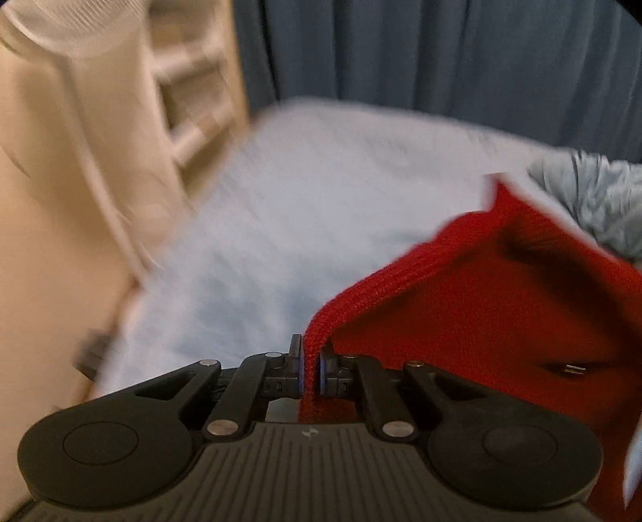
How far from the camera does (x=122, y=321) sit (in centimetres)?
84.6

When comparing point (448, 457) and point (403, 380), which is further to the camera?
point (403, 380)

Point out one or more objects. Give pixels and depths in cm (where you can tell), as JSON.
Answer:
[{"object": "pale blue bed", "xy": [305, 192], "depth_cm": 55.3}, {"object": "red sweater", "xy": [474, 304]}]

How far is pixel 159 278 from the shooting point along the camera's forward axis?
0.402 meters

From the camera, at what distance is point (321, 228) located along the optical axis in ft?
1.573

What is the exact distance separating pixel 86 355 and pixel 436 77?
4.460ft

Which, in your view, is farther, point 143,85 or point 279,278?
point 143,85

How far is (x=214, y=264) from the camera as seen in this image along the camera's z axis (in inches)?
16.44

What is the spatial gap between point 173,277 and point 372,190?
39.3cm

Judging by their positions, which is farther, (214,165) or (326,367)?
(214,165)

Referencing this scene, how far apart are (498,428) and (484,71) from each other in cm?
113.5

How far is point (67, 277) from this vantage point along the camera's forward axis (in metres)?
0.594

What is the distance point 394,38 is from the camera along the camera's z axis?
2.397 feet

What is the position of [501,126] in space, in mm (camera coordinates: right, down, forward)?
(698, -535, 864)

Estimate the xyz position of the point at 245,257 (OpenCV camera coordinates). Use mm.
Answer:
(-101, -18, 431)

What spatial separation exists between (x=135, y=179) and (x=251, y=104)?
20.70 inches

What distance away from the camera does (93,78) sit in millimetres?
433

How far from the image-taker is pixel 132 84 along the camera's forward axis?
48.8 centimetres
